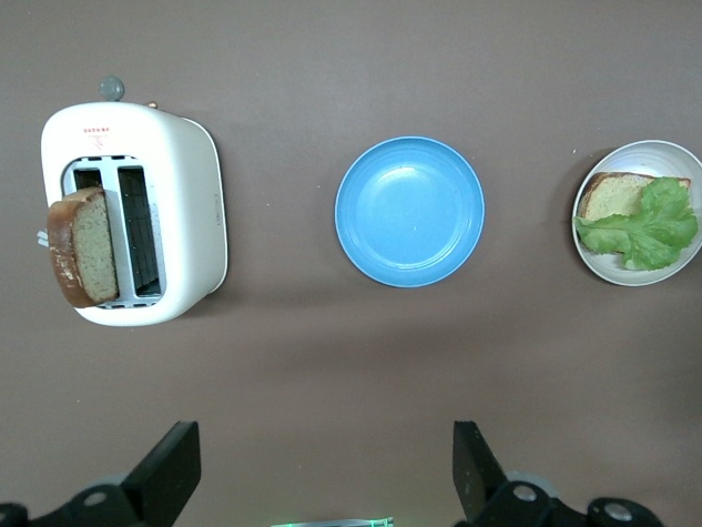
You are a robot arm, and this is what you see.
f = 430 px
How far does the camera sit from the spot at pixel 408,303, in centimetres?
61.5 cm.
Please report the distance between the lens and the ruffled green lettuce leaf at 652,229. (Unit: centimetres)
57.5 cm.
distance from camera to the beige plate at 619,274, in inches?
23.8 in.
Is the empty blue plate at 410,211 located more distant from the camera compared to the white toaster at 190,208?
Yes.
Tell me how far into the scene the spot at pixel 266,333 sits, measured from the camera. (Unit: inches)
24.3 in.
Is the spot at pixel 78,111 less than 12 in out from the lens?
No.
